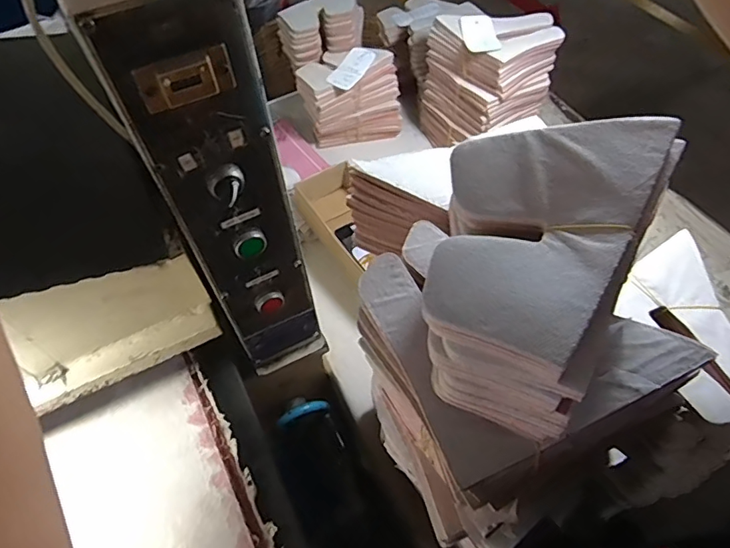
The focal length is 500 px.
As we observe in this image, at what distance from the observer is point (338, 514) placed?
2.372 feet

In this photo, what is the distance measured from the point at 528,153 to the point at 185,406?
1.579 ft

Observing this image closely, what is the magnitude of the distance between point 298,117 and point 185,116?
827 millimetres

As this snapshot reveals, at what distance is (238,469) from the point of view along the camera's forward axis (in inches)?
21.42

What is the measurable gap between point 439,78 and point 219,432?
0.73 metres

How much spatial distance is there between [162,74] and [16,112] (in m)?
0.32

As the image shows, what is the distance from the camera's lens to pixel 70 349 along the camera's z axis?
528 mm

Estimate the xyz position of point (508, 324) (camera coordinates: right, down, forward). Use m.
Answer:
(0.060, 0.021, 0.212)

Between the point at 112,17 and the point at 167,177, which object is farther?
the point at 167,177

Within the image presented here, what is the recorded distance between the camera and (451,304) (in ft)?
0.72

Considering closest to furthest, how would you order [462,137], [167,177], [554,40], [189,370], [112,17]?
1. [112,17]
2. [167,177]
3. [189,370]
4. [554,40]
5. [462,137]

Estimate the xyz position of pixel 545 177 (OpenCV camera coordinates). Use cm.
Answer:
(9.2, -4.9, 25.7)

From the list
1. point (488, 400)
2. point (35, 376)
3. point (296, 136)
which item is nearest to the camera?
point (488, 400)

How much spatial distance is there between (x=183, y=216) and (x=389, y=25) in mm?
866

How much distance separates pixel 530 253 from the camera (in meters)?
0.23

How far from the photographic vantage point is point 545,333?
208 millimetres

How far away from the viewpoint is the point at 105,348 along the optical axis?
54.2cm

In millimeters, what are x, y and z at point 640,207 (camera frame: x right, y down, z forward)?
(133, -32, 243)

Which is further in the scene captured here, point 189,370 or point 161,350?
point 189,370

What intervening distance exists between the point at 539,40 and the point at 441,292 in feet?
2.54

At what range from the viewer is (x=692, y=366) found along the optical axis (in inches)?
11.32

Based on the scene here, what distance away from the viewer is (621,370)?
11.39 inches

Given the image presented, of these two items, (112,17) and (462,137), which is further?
(462,137)
